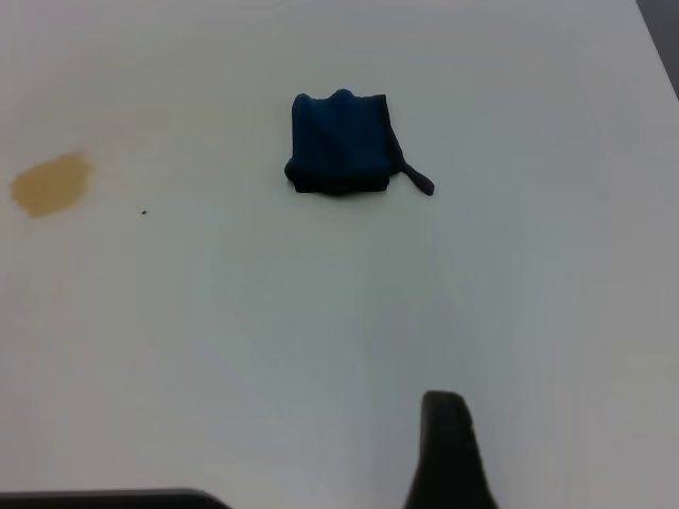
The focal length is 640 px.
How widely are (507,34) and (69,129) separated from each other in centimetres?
46.0

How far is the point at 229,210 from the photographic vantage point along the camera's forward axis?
579 millimetres

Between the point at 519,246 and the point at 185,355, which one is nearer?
the point at 185,355

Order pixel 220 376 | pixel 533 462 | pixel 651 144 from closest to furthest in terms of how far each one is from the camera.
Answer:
pixel 533 462 → pixel 220 376 → pixel 651 144

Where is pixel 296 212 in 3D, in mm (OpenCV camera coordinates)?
(-33, -43, 577)

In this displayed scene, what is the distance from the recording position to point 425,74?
0.66m

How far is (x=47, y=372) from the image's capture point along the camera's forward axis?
0.50 metres

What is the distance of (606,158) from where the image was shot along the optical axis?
23.69 inches

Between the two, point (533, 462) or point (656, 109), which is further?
point (656, 109)

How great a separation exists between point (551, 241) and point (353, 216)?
171 millimetres

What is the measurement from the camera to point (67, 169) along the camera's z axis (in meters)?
0.61

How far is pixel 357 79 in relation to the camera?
26.10 inches

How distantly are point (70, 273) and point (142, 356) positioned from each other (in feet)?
0.35

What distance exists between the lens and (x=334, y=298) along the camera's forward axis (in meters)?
0.53

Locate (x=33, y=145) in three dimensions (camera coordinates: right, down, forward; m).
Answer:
(-0.287, -0.109, 0.623)

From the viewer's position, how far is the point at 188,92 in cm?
65.6

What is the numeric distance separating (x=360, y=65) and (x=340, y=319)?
29.5 centimetres

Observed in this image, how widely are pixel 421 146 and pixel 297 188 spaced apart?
0.13 m

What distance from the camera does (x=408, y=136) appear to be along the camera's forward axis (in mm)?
621

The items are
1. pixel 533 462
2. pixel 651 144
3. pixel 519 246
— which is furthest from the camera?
pixel 651 144

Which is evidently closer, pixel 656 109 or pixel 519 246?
pixel 519 246

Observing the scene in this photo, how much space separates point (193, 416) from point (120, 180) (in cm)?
24.1

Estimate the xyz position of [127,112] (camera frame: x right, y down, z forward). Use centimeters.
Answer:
(-20.4, -14.6, 64.4)
